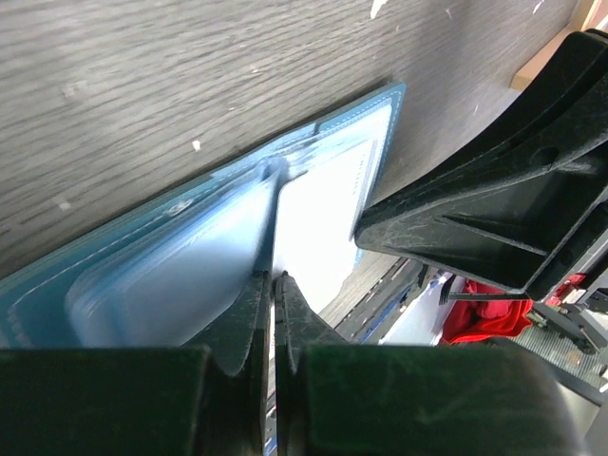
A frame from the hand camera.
**Estimate depth: the spot at (186,73).**
0.09 m

**Which has more distance from the camera: the spot at (25,171) or the spot at (590,142)?**
the spot at (590,142)

**I need the depth offset of the spot at (511,137) relative to the spot at (223,133), please.**
0.07 m

**What depth does the camera see the spot at (351,214) at?**
0.18 m

